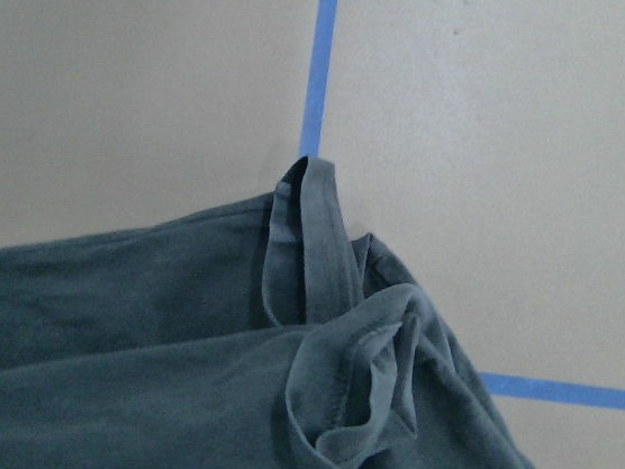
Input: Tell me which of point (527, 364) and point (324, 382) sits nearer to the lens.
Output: Point (324, 382)
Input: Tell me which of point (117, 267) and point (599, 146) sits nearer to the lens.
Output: Point (117, 267)
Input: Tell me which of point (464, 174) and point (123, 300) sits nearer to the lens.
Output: Point (123, 300)
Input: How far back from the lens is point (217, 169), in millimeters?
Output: About 258 mm
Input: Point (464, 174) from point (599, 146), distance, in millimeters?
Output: About 84 mm
